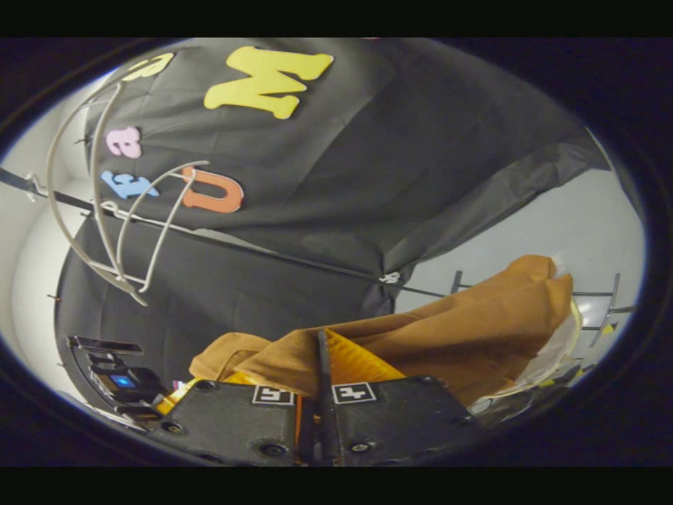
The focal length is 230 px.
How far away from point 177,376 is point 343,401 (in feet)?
4.79

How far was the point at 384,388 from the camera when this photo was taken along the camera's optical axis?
7.3cm

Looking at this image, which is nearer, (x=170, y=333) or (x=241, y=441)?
(x=241, y=441)

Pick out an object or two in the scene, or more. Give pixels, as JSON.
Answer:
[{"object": "garment", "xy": [461, 330]}]

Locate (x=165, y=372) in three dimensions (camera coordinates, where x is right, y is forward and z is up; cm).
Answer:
(-99.2, 89.5, -79.6)

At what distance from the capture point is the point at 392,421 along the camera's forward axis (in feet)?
0.18

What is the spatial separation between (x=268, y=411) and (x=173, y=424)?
1.38 inches

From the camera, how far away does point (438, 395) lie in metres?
0.07

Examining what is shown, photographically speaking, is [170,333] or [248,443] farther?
[170,333]

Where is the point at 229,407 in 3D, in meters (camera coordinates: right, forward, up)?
(-0.035, 0.055, -0.060)

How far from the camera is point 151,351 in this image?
0.93 meters

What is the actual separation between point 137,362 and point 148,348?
0.463 feet

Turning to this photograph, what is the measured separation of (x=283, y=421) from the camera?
2.10 inches

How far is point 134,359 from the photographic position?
2.771 feet

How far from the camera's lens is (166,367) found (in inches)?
36.26

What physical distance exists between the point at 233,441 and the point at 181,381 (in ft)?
4.75

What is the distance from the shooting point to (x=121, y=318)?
910mm
